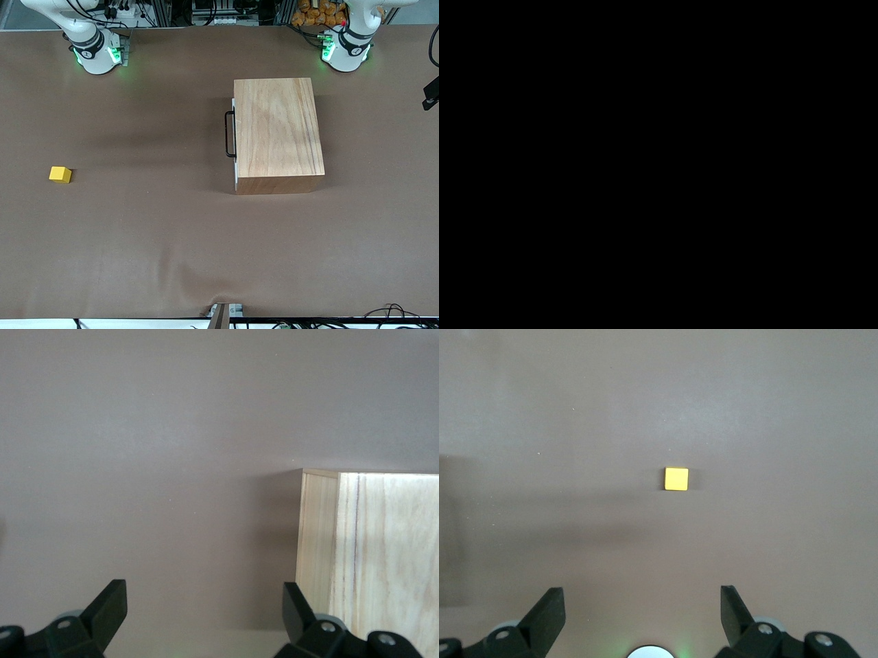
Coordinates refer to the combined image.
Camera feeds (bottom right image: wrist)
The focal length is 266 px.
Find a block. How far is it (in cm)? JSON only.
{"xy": [676, 479], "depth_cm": 61.7}
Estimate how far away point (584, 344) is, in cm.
59.8
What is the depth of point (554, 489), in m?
0.654
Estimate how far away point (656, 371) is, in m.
0.608
